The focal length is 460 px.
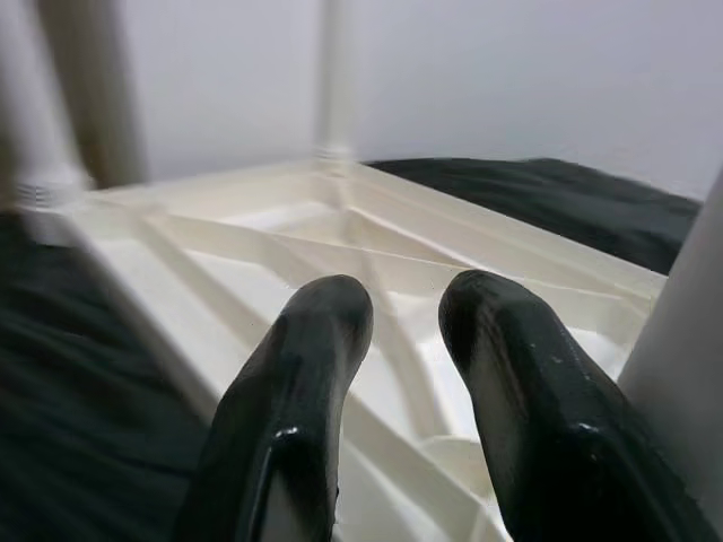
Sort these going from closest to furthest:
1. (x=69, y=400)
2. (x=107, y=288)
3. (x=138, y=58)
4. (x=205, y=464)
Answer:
1. (x=205, y=464)
2. (x=69, y=400)
3. (x=107, y=288)
4. (x=138, y=58)

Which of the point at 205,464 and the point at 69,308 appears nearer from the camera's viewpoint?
the point at 205,464

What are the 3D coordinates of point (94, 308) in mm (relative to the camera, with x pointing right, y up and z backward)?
(-181, -29, -305)

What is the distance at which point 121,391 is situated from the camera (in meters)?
0.244

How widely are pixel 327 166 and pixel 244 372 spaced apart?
51.3cm

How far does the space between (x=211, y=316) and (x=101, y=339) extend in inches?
2.67

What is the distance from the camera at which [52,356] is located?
265 mm

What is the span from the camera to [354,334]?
0.280ft

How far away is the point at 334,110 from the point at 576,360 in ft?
1.744

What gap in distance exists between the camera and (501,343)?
7.1 cm

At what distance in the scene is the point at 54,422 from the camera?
223 mm

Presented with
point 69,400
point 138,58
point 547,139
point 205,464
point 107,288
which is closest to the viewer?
point 205,464

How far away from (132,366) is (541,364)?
0.257 m

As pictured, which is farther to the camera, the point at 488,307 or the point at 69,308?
the point at 69,308

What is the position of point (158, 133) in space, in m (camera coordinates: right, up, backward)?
(-0.235, 0.151, -0.520)

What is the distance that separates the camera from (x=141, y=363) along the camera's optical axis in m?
0.264

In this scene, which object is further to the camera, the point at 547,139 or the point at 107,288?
the point at 547,139

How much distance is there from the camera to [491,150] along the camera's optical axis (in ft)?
2.599

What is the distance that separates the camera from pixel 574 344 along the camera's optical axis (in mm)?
68

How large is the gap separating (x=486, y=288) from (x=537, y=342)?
2.0 centimetres

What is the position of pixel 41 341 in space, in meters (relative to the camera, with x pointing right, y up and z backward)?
(-0.197, -0.046, -0.277)

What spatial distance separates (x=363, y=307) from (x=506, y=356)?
0.032 meters

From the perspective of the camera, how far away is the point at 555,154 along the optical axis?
0.838m
